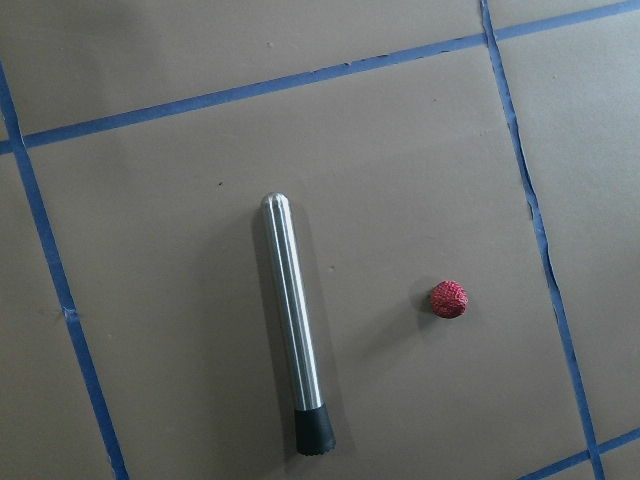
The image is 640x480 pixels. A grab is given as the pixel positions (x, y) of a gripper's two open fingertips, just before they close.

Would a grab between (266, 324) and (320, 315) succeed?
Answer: Yes

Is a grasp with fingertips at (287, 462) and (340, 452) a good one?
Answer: No

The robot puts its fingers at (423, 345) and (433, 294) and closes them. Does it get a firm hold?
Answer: No

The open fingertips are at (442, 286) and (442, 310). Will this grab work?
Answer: No

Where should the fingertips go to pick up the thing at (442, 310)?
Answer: [[433, 328], [449, 268]]

